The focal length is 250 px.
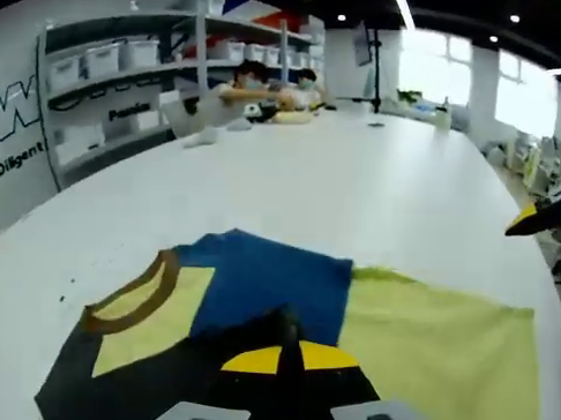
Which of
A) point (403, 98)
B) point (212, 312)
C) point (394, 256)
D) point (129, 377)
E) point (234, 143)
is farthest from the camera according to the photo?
point (403, 98)

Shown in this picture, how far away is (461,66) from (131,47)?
5.88 metres

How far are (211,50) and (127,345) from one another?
10.343 ft

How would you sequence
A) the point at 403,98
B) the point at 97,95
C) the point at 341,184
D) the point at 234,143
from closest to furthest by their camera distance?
the point at 341,184 → the point at 234,143 → the point at 97,95 → the point at 403,98

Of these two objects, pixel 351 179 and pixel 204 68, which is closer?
pixel 351 179

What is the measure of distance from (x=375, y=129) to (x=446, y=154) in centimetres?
35.3

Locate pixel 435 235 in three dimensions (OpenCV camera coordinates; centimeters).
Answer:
(21.7, 3.2, 29.3)

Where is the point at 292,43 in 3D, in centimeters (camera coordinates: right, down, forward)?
(19.5, -297.8, 363.6)

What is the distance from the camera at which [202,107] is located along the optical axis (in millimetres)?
1154

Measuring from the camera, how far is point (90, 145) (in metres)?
1.52

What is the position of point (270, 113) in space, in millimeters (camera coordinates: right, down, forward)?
(-49, -475, 1146)

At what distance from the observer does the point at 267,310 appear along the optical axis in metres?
0.20

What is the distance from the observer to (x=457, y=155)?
703 millimetres

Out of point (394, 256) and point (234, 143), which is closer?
point (394, 256)

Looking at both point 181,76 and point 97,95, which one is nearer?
point 97,95

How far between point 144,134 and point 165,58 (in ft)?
4.06

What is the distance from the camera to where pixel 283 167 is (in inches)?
20.95

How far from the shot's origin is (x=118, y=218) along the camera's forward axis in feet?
1.22

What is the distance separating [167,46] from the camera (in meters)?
2.20

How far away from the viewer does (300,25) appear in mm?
4029

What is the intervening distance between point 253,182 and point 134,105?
251.3cm

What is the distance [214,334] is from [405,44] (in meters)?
6.23

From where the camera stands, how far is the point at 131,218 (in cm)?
36.8
